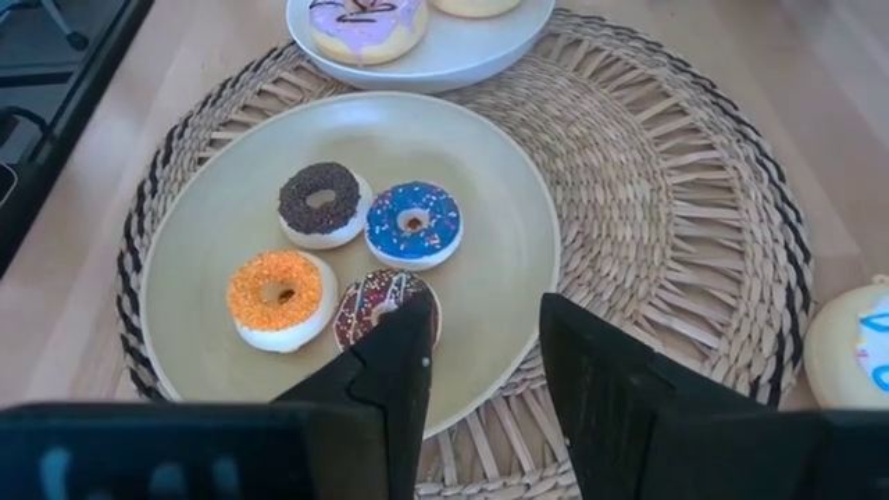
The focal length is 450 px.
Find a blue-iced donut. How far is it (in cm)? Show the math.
Position in the image: (414, 222)
Edges: (366, 226), (461, 226)
Span in pixels = 461 - 366 = 95 px
Actual span ≈ 4.6 cm
Distance = focal length · actual span / span in pixels = 450 · 4.6 / 95 = 21.8 cm
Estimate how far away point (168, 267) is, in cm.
22.0
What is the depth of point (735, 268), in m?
0.224
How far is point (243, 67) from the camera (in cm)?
34.4
